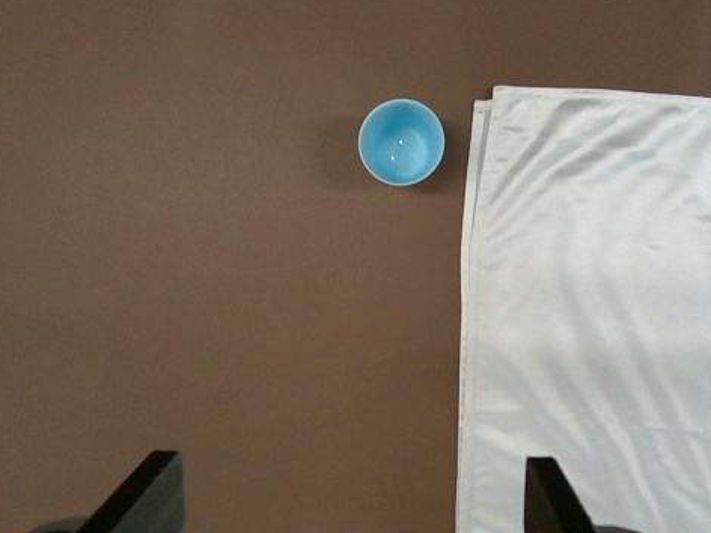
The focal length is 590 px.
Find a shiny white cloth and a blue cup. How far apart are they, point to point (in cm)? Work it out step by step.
Shiny white cloth: at (666, 247), depth ~ 60.1 cm
Blue cup: at (402, 134), depth ~ 59.4 cm
Offset across the image ~ 29.6 cm
Depth offset = 60.1 - 59.4 = 0.7 cm
Straight-line distance = sqrt(offset across the image**2 + depth offset**2) = sqrt(29.6**2 + 0.7**2) = 29.6 cm
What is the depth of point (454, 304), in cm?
61.4
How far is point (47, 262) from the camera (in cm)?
62.2
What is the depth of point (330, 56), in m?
0.600
